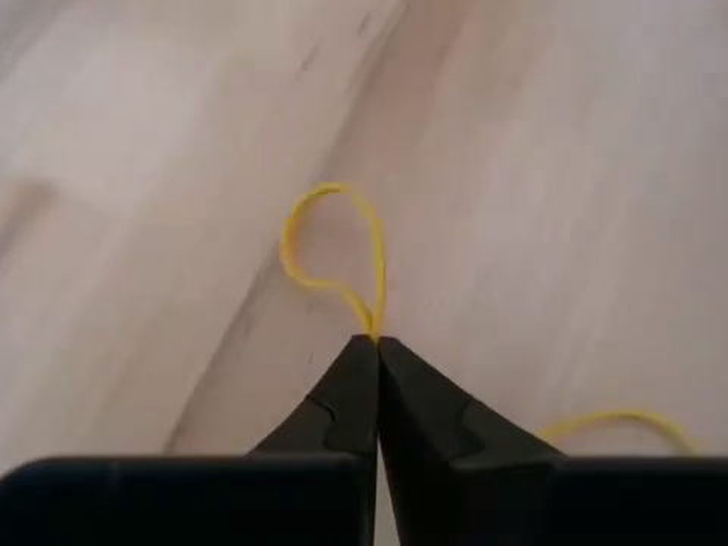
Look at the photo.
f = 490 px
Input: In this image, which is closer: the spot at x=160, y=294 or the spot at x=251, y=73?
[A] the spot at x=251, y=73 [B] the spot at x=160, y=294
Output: B
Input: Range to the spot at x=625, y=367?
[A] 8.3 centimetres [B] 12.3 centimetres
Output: B
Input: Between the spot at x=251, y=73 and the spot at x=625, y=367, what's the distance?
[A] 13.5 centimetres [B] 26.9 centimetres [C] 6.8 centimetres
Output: A
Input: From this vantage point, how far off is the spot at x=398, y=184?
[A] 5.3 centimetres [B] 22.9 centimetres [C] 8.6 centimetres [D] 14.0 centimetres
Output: D
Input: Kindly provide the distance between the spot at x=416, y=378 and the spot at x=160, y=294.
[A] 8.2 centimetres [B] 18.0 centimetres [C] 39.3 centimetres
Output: A
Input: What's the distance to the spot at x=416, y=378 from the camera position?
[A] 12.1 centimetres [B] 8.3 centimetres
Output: B
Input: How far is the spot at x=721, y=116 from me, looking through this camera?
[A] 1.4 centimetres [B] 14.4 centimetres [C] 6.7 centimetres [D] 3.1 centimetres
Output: B
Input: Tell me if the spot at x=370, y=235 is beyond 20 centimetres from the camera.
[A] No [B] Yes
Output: A
